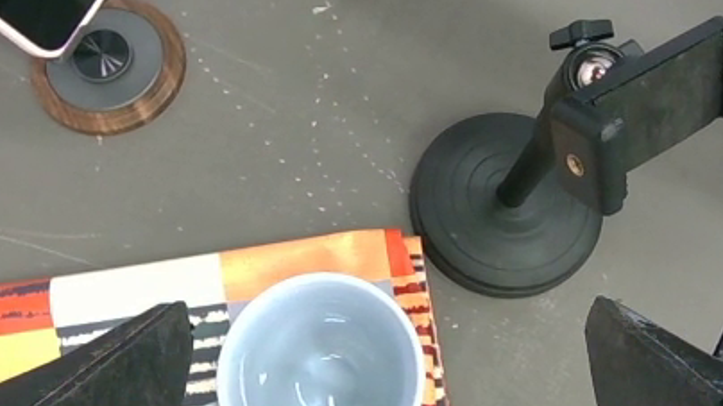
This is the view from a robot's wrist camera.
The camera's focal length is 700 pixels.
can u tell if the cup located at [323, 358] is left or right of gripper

Left.

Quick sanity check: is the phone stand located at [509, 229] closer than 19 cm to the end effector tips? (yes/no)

No.

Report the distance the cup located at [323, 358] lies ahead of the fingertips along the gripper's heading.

101 mm.

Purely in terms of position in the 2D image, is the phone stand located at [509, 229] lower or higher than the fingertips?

Higher.

